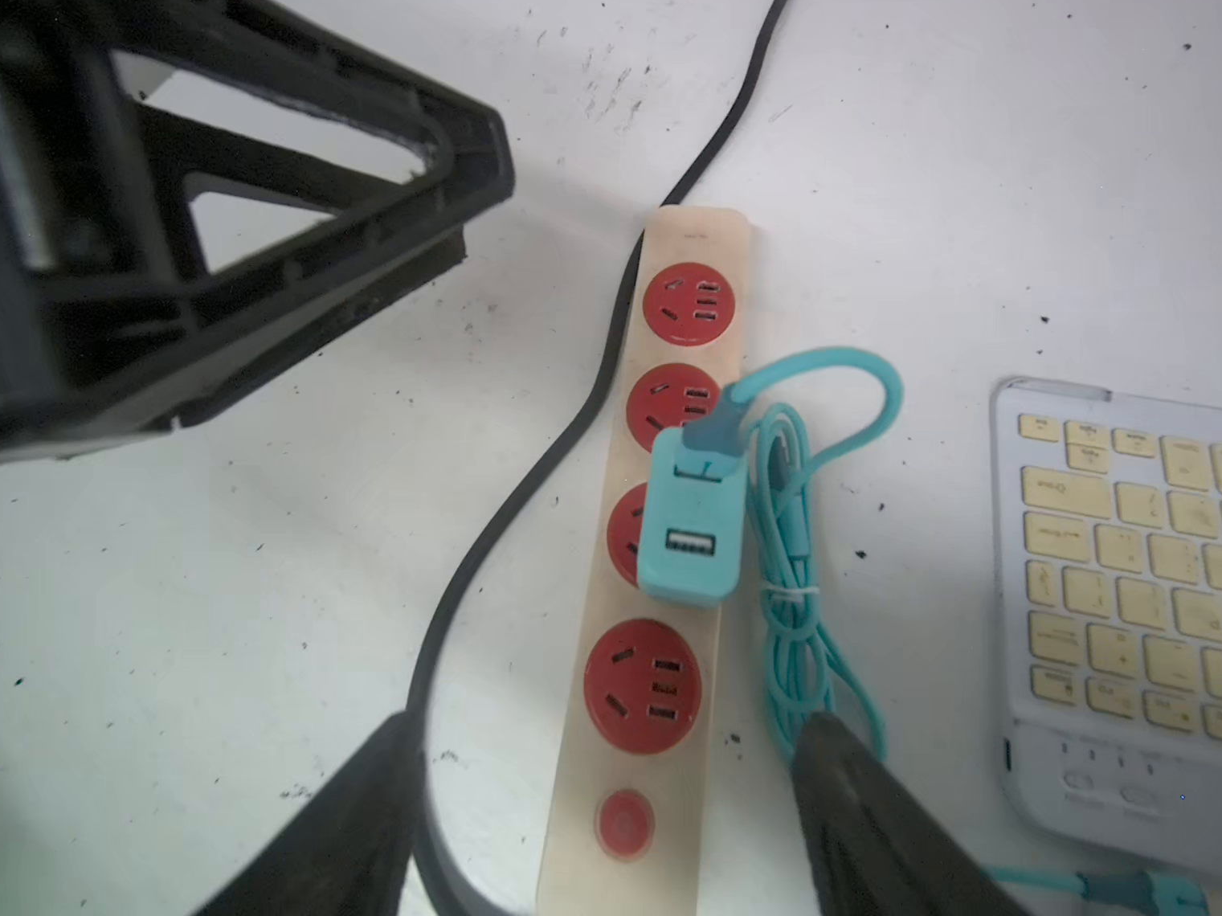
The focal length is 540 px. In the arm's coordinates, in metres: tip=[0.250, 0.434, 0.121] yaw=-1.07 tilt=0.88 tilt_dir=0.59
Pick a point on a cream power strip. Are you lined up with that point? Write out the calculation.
Cream power strip: at (623, 827)
Where the gripper would land, going straight down: (630, 717)
Error right in the image ≈ -0.002 m
Error up in the image ≈ -0.027 m
Image right, in the arm's axes = (cos(yaw), sin(yaw)) = (cos(-1.07), sin(-1.07)) = (0.480, -0.877)
Image up, in the arm's axes = (-sin(yaw), cos(yaw)) = (0.877, 0.480)
Move = error right * image right + error up * image up = -0.002 * (0.480, -0.877) + (-0.027) * (0.877, 0.480) = (-0.025, -0.011) m
New position = tip + move = (0.250, 0.434) + (-0.025, -0.011) = (0.225, 0.423) m
Length of the move = sqrt((-0.025)^2 + (-0.011)^2) = 0.027 m
Lined up (within 0.02 m)? 0.027 >= 0.02, so no
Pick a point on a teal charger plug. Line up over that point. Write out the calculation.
Teal charger plug: at (693, 509)
Where the gripper would land, going straight down: (630, 717)
Error right in the image ≈ 0.020 m
Error up in the image ≈ 0.048 m
Image right, in the arm's axes = (cos(yaw), sin(yaw)) = (cos(-1.07), sin(-1.07)) = (0.480, -0.877)
Image up, in the arm's axes = (-sin(yaw), cos(yaw)) = (0.877, 0.480)
Move = error right * image right + error up * image up = 0.020 * (0.480, -0.877) + 0.048 * (0.877, 0.480) = (0.052, 0.005) m
New position = tip + move = (0.250, 0.434) + (0.052, 0.005) = (0.302, 0.439) m
Length of the move = sqrt(0.052^2 + 0.005^2) = 0.052 m
Lined up before the move (within 0.02 m)? 0.052 >= 0.02, so no
